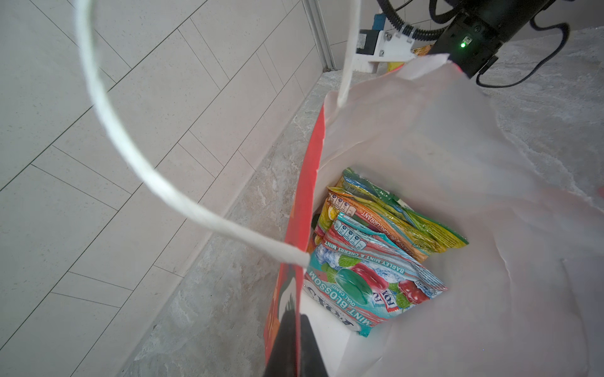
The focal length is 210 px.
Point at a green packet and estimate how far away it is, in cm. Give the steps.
Pixel: (353, 182)
Edge pixels: (342, 176), (462, 247)
Size in pixels = sqrt((462 - 342)^2 + (247 - 176)^2) = 139 px
Physical size: about 18.2 cm
Distance from the camera = focal length * physical size / size in pixels = 210 * 18.2 / 139 = 27.5 cm
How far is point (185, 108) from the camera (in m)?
0.48
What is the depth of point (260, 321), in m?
0.37
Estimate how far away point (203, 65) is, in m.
0.49
